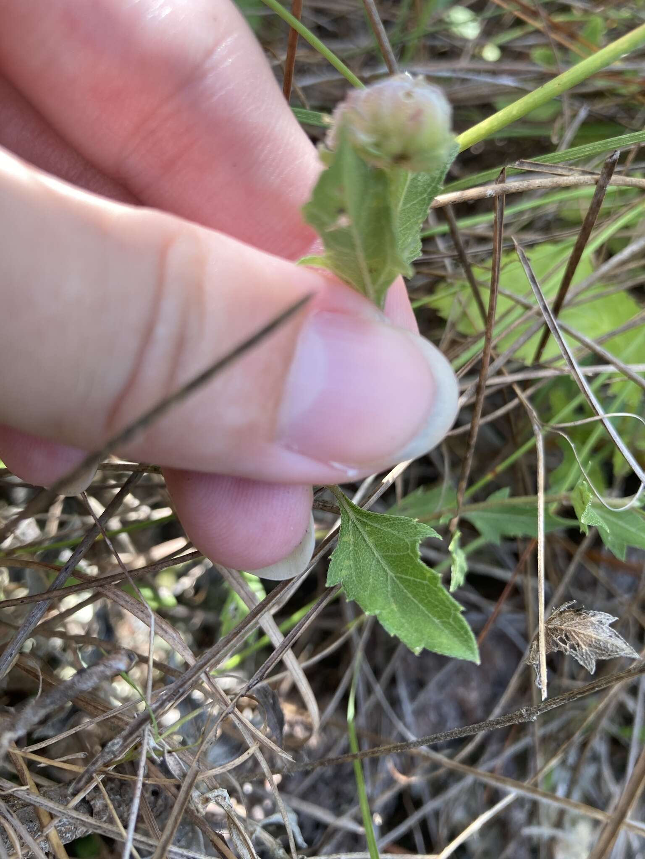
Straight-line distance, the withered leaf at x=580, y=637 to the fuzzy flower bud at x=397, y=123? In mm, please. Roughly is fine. 63 mm
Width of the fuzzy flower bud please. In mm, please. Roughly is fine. 10 mm
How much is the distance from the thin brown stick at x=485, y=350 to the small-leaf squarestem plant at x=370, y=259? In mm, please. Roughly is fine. 41 mm
